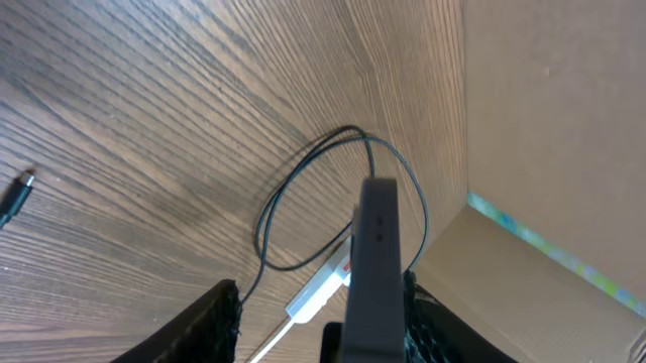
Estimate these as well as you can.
Prompt: How far is the spot at pixel <485, 275> from where the picture was taken? Tell me briefly.
Response: Roughly 802mm.

Prompt: Okay, the spot at pixel <49, 146> versus the spot at pixel <491, 147>: which one's closer to the camera? Answer in a sentence.
Response: That's the spot at pixel <49, 146>.

Prompt: Tell me the distance from the camera to the spot at pixel <447, 222>. Tell me briefly.
Response: Maybe 867mm.

Prompt: In the actual world, the spot at pixel <447, 222> is how far from the spot at pixel <491, 147>? Tell me briefly.
Response: Close to 307mm.

Prompt: Is the spot at pixel <212, 213> less than 200mm away from where the picture was taken? Return a boolean.
Response: false

